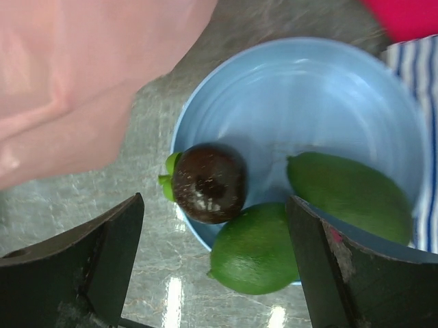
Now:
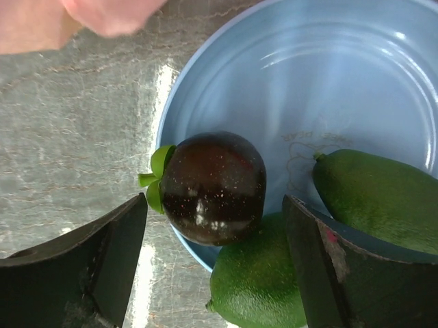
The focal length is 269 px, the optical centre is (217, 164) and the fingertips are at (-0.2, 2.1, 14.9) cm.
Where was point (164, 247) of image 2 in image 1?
[179, 240]
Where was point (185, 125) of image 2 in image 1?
[192, 139]
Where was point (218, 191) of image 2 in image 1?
[211, 181]
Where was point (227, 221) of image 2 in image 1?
[218, 202]
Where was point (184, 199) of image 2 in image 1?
[187, 187]
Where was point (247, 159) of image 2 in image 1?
[229, 158]
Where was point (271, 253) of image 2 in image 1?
[254, 227]
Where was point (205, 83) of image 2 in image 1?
[206, 107]
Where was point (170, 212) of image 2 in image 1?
[178, 198]
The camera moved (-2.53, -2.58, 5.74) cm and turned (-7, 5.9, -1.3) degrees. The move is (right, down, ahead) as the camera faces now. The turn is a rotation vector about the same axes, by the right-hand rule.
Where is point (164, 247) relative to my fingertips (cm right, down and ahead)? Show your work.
Match in image 1: (179, 240)
Lens distortion: small
Corrected for the turn = (179, 240) rotated by (7, -5.9, 1.3) degrees = (150, 205)
Shift in y = 205 - 247 = -42 px
Pixels from centre = 205 - 164 = 41 px
Depth = (focal length * move down - pixels from centre * move ahead) / shift = (269 * (-2.58) - 41 * 5.74) / (-42) = (-694.02 - 235.34) / (-42) = -929.36 / (-42) = 22.1 cm
Right of the camera = (x - centre x) * depth / focal length = (164 - 217) * 22.1 / 269 = -4.4 cm
Down from the camera = (y - centre y) * depth / focal length = (247 - 164) * 22.1 / 269 = 6.8 cm
Offset = (right, down, depth) - fingertips = (-4.4, 6.8, 22.1) - (-0.2, 2.1, 14.9) = (-4.2, 4.7, 7.2) cm
Would the fingertips close on that exact spot? no
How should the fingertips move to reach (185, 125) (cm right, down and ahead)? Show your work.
Match in image 1: (192, 139)
Lens distortion: small
Corrected for the turn = (192, 139) rotated by (7, -5.9, 1.3) degrees = (164, 104)
Shift in x = 164 - 185 = -21 px
Pixels from centre = 164 - 217 = -53 px
Depth = (focal length * move right - pixels from centre * move ahead) / shift = (269 * (-2.53) - (-53) * 5.74) / (-21) = (-680.57 - (-304.22)) / (-21) = -376.35 / (-21) = 17.9 cm
Right of the camera = (x - centre x) * depth / focal length = (185 - 217) * 17.9 / 269 = -2.1 cm
Down from the camera = (y - centre y) * depth / focal length = (125 - 164) * 17.9 / 269 = -2.6 cm
Offset = (right, down, depth) - fingertips = (-2.1, -2.6, 17.9) - (-0.2, 2.1, 14.9) = (-1.9, -4.7, 3.0) cm
Would the fingertips close on that exact spot? no
